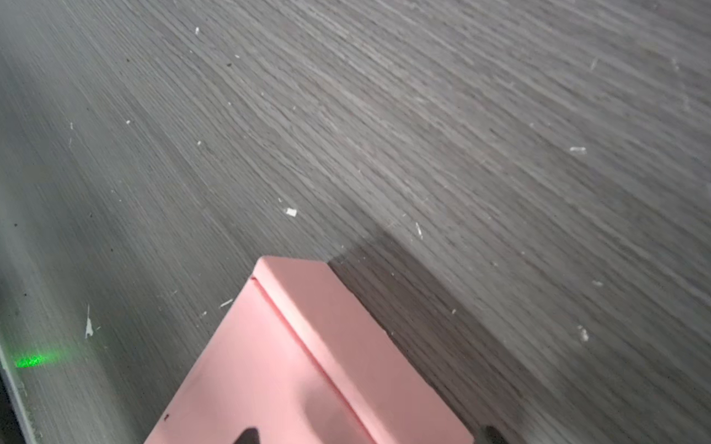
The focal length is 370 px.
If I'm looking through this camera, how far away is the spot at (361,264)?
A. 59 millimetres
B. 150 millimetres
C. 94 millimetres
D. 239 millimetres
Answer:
B
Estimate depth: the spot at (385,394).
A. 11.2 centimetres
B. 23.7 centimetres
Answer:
A
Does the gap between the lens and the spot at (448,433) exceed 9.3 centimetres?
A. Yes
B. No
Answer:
A
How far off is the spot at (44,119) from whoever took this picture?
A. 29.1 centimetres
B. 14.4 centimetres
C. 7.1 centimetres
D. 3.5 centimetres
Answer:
A
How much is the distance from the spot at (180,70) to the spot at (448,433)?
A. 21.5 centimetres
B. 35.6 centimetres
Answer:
A
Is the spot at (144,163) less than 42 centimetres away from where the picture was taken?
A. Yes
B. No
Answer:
A
